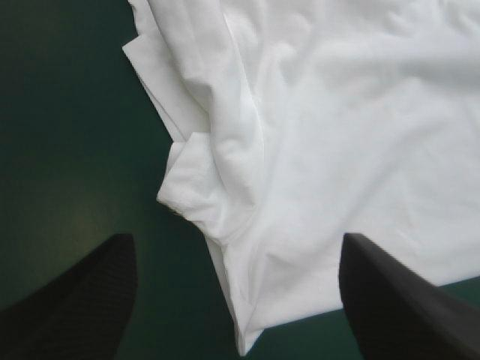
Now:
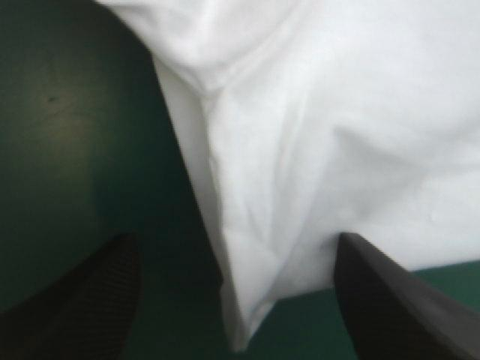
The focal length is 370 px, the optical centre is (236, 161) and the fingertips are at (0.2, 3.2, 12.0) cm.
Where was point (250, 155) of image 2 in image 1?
[238, 267]
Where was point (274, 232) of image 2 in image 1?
[249, 296]
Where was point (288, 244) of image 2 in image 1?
[254, 301]
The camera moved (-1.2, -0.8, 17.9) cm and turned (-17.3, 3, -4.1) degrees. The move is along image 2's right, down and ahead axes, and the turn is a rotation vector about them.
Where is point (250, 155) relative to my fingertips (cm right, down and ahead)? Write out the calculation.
Same point in image 1: (238, 267)
Lens distortion: too large to triangulate
Depth by eye ~ 10.3 cm
Right of the camera = (x - centre x) * depth / focal length = (250 - 236) * 10.3 / 370 = 0.4 cm
Down from the camera = (y - centre y) * depth / focal length = (155 - 161) * 10.3 / 370 = -0.2 cm
From the fingertips = (right, down, depth) - fingertips = (0.4, -0.2, 10.3) - (0.2, 3.2, 12.0) = (0.2, -3.4, -1.7) cm
Would the fingertips close on that exact spot? no
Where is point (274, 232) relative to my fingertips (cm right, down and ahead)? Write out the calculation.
Same point in image 1: (249, 296)
Lens distortion: small
Corrected for the turn = (249, 296) rotated by (17.3, -3, 4.1) degrees = (224, 179)
Parallax in y = 179 - 232 = -53 px
Pixels from centre = 179 - 161 = 18 px
Depth = (focal length * move down - pixels from centre * move ahead) / parallax = (370 * (-0.8) - 18 * 17.9) / (-53) = (-296 - 322.2) / (-53) = -618.2 / (-53) = 11.7 cm
Right of the camera = (x - centre x) * depth / focal length = (274 - 236) * 11.7 / 370 = 1.2 cm
Down from the camera = (y - centre y) * depth / focal length = (232 - 161) * 11.7 / 370 = 2.2 cm
From the fingertips = (right, down, depth) - fingertips = (1.2, 2.2, 11.7) - (0.2, 3.2, 12.0) = (1.0, -1.0, -0.3) cm
Would the fingertips close on that exact spot? yes
